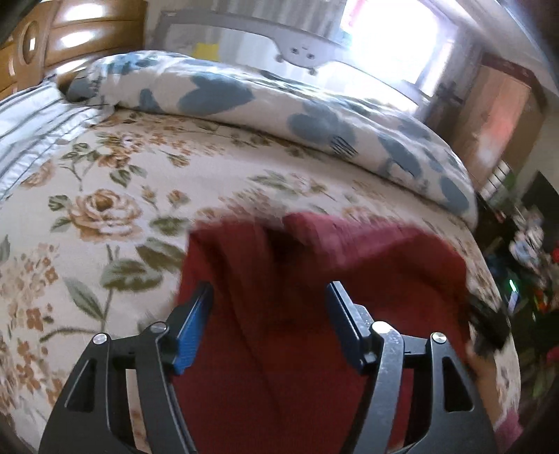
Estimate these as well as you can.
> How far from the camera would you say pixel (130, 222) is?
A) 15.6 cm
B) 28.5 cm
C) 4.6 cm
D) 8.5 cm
B
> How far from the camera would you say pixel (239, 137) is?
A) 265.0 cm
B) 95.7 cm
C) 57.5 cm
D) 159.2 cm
C
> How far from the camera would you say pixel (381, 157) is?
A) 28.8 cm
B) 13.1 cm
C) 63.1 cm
C
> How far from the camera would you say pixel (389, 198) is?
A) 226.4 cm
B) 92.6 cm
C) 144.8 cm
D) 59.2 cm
D
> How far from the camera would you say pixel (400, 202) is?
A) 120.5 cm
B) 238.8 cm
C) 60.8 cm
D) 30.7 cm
C
